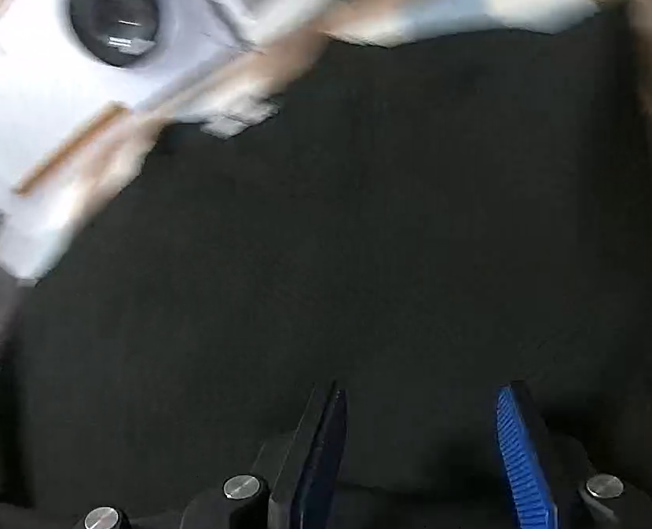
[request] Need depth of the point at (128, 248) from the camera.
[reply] 33.7cm.
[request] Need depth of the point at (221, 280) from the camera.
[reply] 25.4cm.
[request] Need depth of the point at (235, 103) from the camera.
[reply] 40.7cm.
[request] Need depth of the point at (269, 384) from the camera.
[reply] 19.8cm.
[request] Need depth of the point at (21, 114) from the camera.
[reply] 225.4cm.
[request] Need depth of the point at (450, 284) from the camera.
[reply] 17.6cm.
